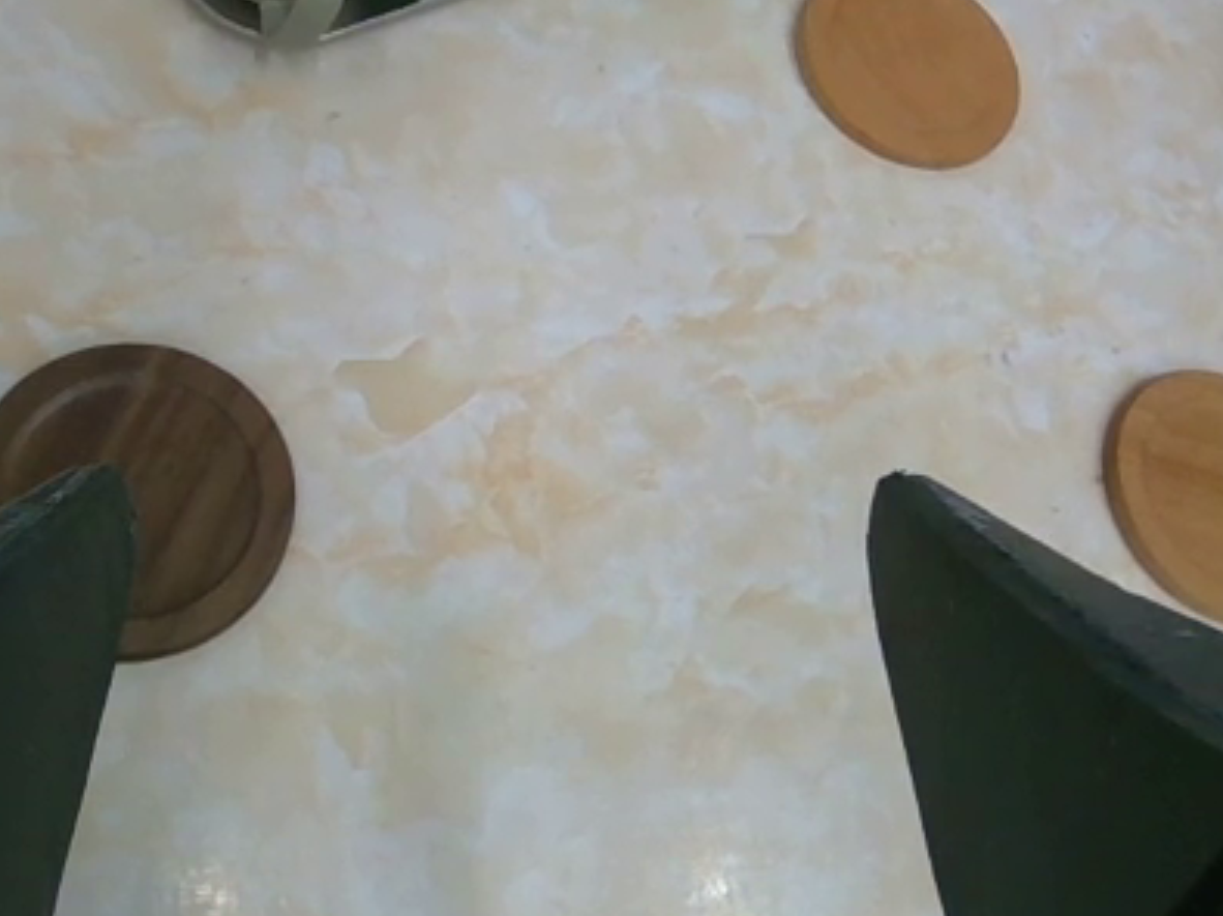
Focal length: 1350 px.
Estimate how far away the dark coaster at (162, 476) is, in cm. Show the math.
Actual size ≈ 9.1 cm
Edges: (17, 383), (265, 589)
Size in the image = √((265 - 17)² + (589 - 383)²) = 322 px
Distance from the camera = focal length · actual size / size in the image = 1350 · 9.1 / 322 = 38.2 cm
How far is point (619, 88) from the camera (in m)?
0.471
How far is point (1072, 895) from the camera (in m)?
0.096
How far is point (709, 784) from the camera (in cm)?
37.7
